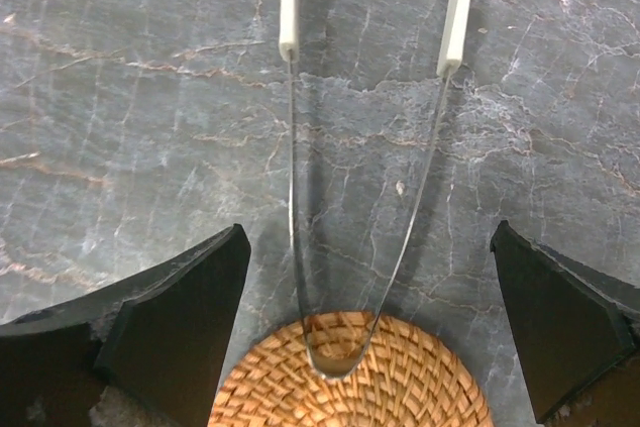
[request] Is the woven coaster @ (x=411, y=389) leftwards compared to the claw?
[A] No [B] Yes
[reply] A
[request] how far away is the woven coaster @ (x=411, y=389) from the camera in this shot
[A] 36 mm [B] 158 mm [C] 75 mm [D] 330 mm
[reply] B
